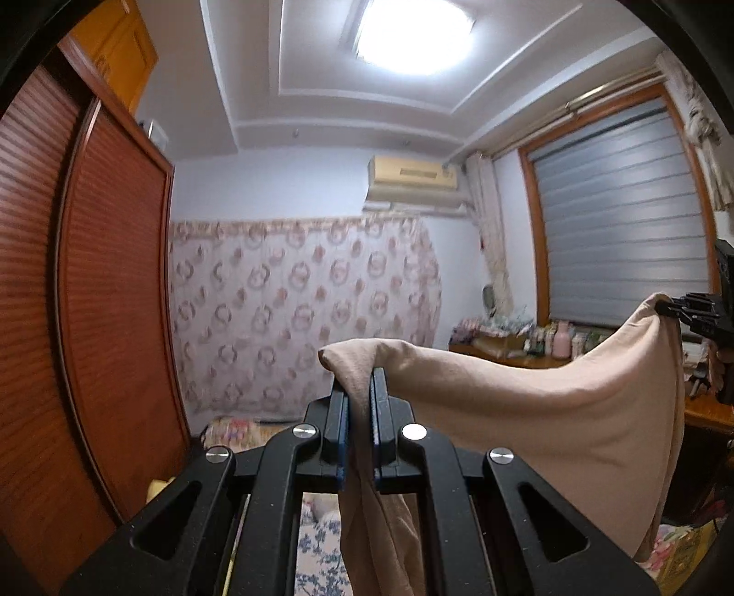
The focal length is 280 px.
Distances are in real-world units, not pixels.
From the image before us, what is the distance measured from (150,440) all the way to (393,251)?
211.2 cm

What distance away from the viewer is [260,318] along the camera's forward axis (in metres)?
2.06

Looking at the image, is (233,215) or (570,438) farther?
(233,215)

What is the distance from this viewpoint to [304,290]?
2.15 meters

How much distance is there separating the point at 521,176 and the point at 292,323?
2.23 m

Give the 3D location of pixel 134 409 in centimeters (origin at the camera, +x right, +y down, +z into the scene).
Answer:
(-77.0, 34.4, 70.2)

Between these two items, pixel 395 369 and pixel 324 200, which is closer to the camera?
pixel 395 369

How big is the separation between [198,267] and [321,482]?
224.9cm

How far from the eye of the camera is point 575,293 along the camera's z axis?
1.62 meters

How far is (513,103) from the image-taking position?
1470 mm

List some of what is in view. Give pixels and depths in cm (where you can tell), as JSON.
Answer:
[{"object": "reddish wooden wardrobe", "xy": [91, 298]}, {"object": "floral bedspread", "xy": [316, 550], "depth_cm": 38.7}, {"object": "patterned curtain", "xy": [298, 311], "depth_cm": 214.3}, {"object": "beige garment", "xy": [527, 412], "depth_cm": 13.3}, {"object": "blinded window", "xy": [619, 220]}]

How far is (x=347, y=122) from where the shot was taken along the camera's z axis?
1.85 m

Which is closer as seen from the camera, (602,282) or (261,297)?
(602,282)

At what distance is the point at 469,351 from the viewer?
220.4 centimetres

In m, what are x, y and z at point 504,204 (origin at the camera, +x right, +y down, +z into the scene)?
(1.278, -0.926, 2.148)

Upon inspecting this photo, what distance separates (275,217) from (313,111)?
0.88 meters

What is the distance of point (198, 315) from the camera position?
1.93 meters

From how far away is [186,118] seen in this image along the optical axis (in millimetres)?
1345
